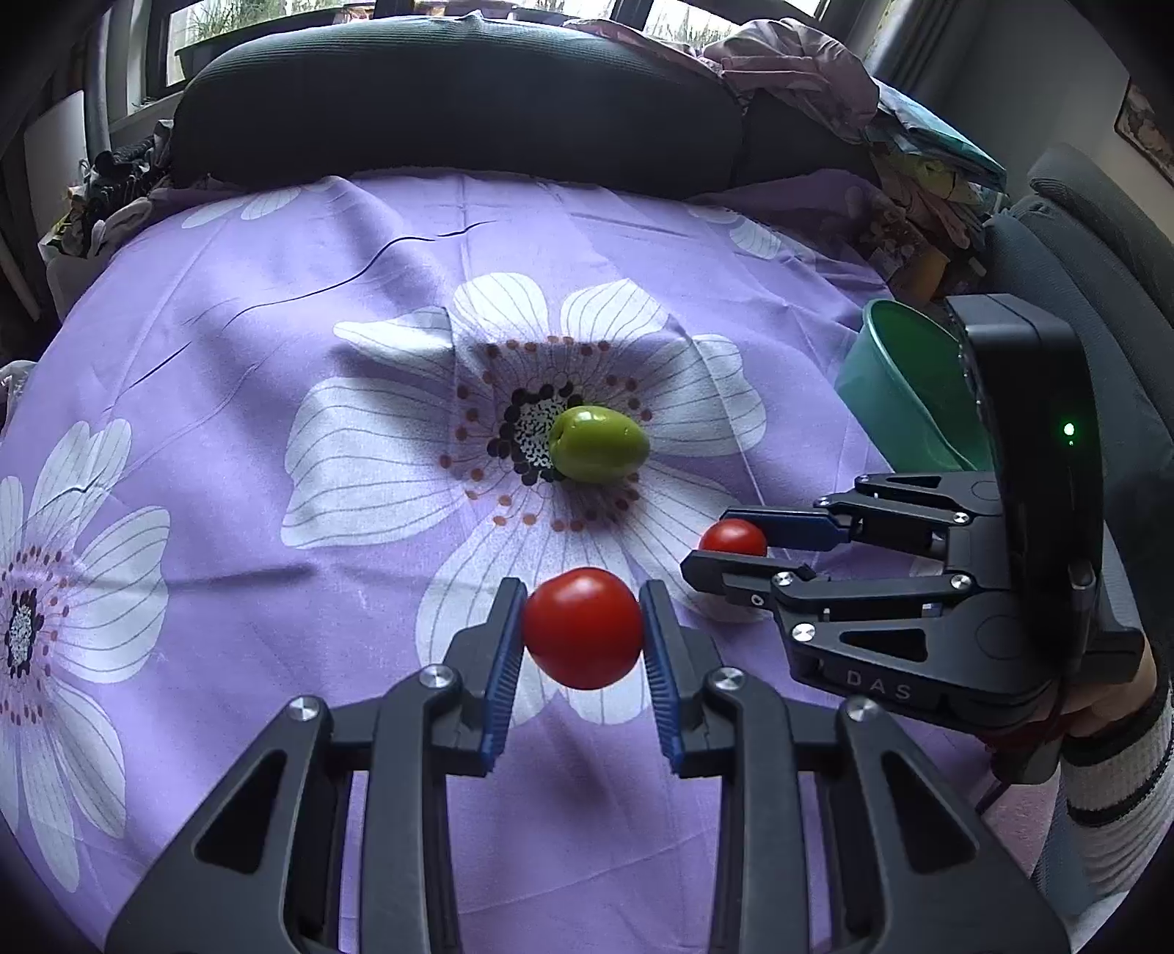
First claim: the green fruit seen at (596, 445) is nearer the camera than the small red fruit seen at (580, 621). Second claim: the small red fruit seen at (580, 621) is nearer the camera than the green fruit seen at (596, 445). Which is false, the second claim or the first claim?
The first claim
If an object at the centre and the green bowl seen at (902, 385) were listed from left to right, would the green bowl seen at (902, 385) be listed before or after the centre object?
After
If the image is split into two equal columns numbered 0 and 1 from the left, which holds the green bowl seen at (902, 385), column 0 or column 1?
Column 1
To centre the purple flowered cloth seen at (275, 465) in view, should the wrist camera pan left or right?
Left
